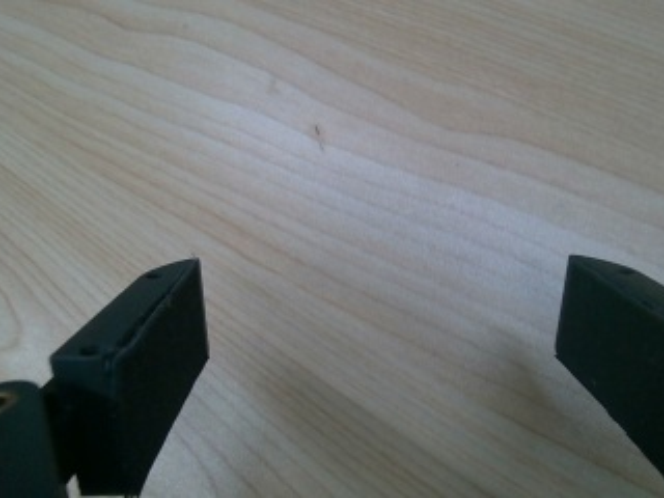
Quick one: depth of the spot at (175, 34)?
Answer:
About 17.4 centimeters from the camera.
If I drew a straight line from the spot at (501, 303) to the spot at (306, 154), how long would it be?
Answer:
Somewhere around 7.4 centimeters.
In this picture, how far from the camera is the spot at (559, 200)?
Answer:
Maybe 12.8 centimeters.
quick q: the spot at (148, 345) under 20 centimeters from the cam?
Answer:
Yes
